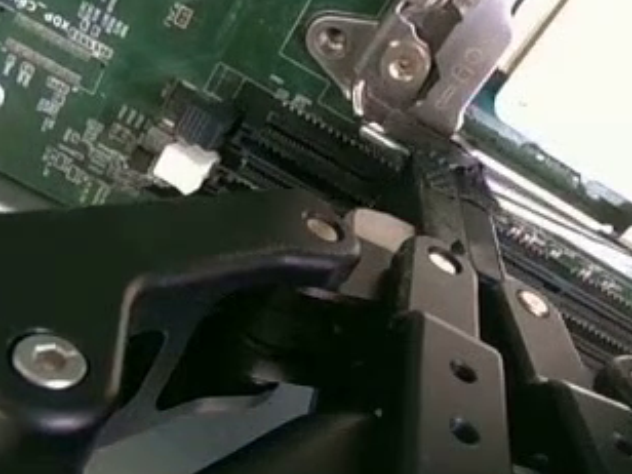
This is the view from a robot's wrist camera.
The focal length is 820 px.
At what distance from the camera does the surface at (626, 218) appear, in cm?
15.5
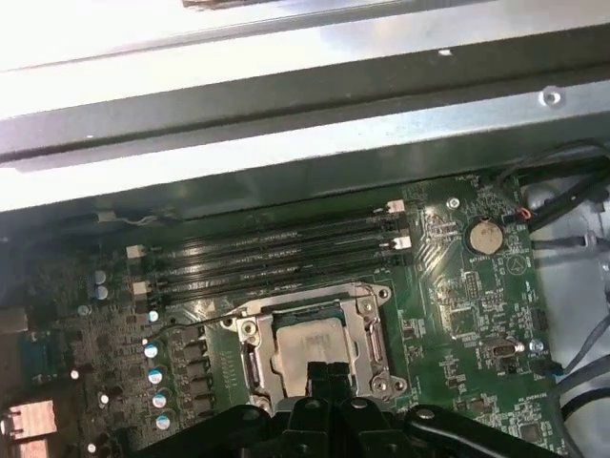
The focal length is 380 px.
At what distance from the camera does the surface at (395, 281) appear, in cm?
22.7
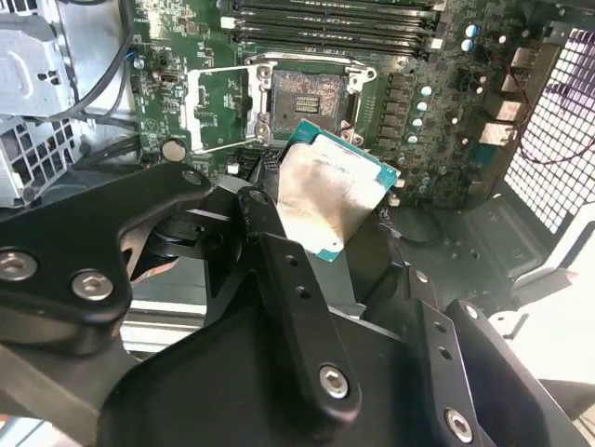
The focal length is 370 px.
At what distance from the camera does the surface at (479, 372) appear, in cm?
9.6
